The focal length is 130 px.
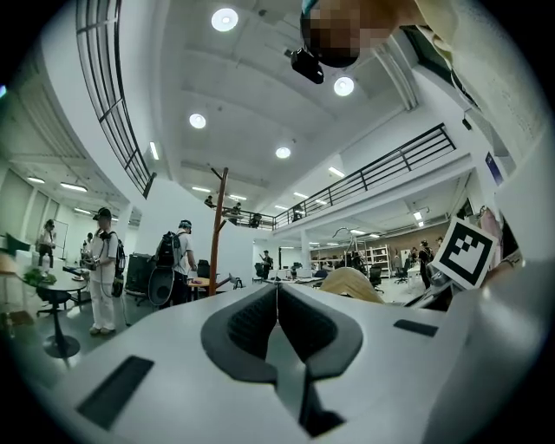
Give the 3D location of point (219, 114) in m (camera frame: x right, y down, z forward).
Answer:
(-1.993, -3.686, 3.587)

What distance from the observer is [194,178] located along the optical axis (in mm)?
6309

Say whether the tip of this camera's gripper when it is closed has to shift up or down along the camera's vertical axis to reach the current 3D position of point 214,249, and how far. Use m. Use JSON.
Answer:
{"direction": "down", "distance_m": 0.097}

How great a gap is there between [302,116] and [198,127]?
3777 mm

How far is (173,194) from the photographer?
4216 mm

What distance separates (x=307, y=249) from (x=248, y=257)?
2535 mm

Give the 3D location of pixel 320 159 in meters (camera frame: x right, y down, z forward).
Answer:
(1.908, -2.737, 5.384)

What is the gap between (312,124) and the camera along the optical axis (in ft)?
13.048

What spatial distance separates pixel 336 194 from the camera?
16.426 ft

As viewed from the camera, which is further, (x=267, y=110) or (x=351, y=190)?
(x=351, y=190)

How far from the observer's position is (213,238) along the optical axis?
677 mm

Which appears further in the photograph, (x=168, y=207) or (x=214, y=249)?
(x=168, y=207)

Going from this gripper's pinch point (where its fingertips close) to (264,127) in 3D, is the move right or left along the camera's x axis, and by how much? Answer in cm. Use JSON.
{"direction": "left", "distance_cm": 49.6}

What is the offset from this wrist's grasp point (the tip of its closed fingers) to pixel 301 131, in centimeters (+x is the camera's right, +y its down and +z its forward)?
(87.3, -339.3, 416.1)

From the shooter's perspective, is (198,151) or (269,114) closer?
(269,114)

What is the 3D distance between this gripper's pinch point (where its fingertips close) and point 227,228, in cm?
536.4

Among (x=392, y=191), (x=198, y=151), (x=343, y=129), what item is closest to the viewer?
(x=392, y=191)

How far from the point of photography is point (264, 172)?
6.183m

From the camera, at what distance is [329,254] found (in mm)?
6361

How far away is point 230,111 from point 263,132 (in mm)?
1389

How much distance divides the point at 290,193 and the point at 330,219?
3.188m

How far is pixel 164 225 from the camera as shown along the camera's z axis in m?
3.733

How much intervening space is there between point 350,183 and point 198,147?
6347 mm

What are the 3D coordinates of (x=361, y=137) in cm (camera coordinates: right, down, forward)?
(316.8, -318.6, 398.3)

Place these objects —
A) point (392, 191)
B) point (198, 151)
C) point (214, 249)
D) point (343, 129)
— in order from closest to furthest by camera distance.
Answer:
point (214, 249)
point (392, 191)
point (343, 129)
point (198, 151)

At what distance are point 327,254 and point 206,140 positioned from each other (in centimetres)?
762.3

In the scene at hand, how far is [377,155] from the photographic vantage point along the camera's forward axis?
3.525 m
